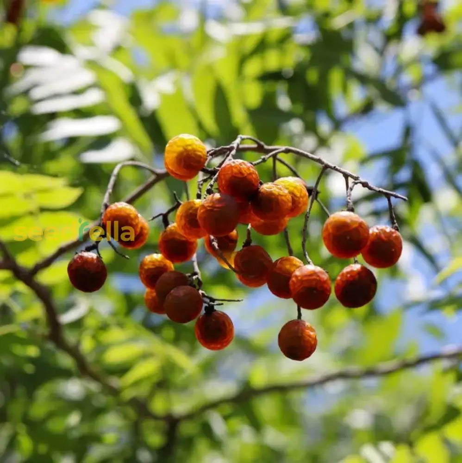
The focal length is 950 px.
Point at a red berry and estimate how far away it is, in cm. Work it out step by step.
Location: (355, 286)
Edge pixels: (345, 306), (365, 266)
Size in the image = √((365 - 345)² + (306 - 266)²) = 45 px
Real size ≈ 1.5 cm
Distance from the camera = focal length · real size / size in the image = 950 · 1.5 / 45 = 31.7 cm
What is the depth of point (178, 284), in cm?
33.3
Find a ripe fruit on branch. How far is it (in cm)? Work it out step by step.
Location: (345, 234)
Edge pixels: (341, 211), (348, 258)
Size in the image = √((348 - 341)² + (258 - 211)²) = 48 px
Real size ≈ 1.6 cm
Distance from the camera = focal length · real size / size in the image = 950 · 1.6 / 48 = 31.7 cm
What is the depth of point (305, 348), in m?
0.32
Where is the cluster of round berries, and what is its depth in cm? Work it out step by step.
Location: (246, 259)
Edge pixels: (79, 253), (392, 264)
Size in the image = √((392 - 79)² + (264 - 253)²) = 313 px
Real size ≈ 10.8 cm
Distance from the camera = focal length · real size / size in the image = 950 · 10.8 / 313 = 32.8 cm
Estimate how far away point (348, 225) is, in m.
0.32
